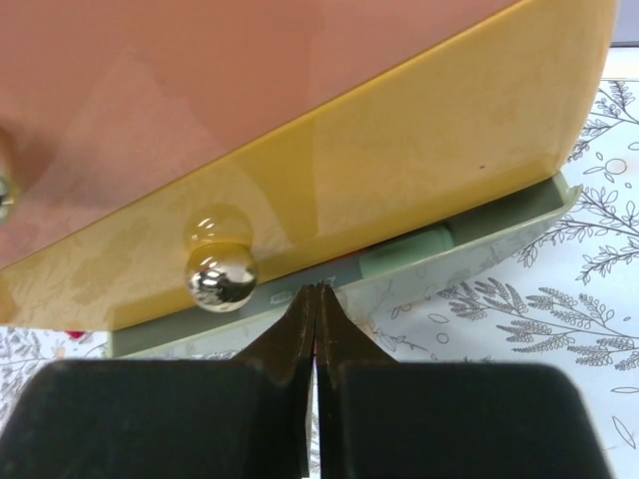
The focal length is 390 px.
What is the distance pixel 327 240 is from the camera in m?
0.135

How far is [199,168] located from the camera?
0.097m

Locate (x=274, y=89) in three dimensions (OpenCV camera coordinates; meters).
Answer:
(-0.009, -0.031, 0.080)

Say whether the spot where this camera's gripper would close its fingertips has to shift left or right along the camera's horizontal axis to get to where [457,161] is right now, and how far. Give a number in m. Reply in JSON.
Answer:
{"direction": "right", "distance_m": 0.038}

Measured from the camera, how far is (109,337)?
200 millimetres

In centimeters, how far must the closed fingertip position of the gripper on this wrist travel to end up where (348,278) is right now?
1.4

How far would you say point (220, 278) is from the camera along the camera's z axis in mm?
119

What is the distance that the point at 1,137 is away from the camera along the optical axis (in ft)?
0.268

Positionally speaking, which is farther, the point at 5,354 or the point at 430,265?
the point at 5,354

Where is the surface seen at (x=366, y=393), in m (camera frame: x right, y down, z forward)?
(0.004, 0.012, 0.032)

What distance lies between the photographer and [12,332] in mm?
407

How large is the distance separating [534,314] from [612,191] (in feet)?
0.249

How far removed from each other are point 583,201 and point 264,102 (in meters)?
0.197

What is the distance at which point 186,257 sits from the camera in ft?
0.448

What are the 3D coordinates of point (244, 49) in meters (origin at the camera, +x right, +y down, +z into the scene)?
(-0.014, -0.036, 0.072)

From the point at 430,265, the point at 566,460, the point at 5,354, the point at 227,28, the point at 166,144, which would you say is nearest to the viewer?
the point at 566,460

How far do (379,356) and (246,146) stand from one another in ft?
0.184

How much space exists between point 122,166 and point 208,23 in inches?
1.79

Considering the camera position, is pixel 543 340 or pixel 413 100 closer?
pixel 413 100

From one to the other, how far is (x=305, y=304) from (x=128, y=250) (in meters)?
0.063

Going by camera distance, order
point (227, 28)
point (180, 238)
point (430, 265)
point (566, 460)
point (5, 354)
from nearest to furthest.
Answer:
point (566, 460) → point (227, 28) → point (180, 238) → point (430, 265) → point (5, 354)

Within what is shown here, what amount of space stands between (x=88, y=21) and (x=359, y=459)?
0.077 m

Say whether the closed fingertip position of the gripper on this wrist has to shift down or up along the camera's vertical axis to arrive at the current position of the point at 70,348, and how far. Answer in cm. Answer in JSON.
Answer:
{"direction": "down", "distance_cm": 7.8}

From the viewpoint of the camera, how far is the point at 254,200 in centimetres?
10.9

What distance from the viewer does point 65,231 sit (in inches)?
4.63

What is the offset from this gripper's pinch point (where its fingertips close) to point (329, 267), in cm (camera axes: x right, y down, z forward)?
(0.5, -1.0, 0.6)

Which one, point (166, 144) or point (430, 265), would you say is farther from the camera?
point (430, 265)
